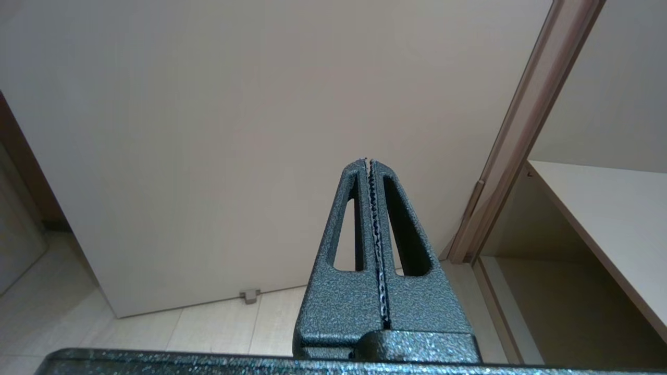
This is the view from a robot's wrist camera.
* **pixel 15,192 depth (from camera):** 86.9 centimetres
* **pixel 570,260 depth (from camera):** 103.2 centimetres
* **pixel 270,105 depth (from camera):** 59.8 centimetres
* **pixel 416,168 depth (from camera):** 77.4 centimetres
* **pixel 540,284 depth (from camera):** 96.3 centimetres
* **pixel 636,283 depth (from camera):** 50.0 centimetres
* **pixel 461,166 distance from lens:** 80.9 centimetres
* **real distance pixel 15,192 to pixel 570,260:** 159.0 centimetres
